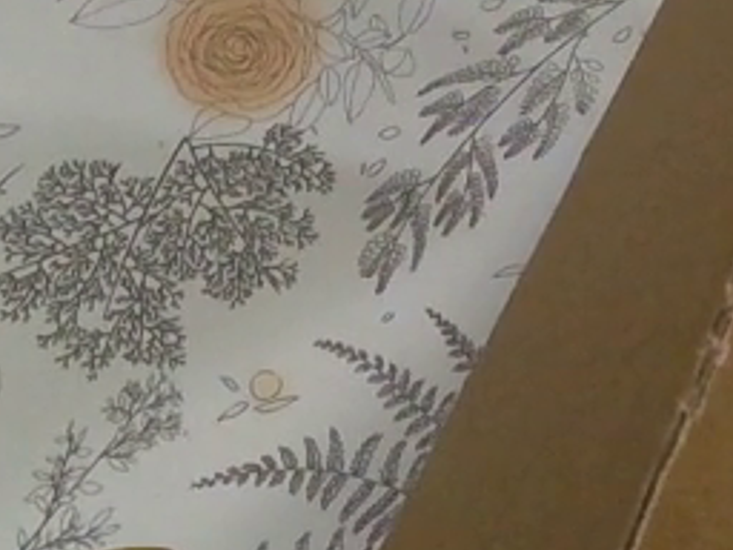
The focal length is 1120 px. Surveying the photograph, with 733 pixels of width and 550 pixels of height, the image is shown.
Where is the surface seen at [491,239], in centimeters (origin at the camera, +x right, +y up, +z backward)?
(3.2, 0.9, -28.6)

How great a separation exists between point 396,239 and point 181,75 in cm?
7.2

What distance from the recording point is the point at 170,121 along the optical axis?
0.296 meters

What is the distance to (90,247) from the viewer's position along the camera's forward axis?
0.947 ft

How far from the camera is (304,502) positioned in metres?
0.272

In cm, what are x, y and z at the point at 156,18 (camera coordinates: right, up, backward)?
(-5.6, 6.9, -30.4)

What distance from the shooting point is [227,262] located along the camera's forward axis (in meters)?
0.287

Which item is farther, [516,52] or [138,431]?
[516,52]

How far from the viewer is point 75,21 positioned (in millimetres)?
304

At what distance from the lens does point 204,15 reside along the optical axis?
0.997 feet

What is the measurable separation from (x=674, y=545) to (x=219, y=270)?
0.197 metres

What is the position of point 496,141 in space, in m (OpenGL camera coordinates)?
(0.035, 0.035, -0.293)

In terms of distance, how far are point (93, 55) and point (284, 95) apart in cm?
5.1

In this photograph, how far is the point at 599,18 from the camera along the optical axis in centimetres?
30.1

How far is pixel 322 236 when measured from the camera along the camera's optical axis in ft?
0.944

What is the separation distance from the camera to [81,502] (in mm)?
273

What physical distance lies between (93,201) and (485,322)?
0.339ft
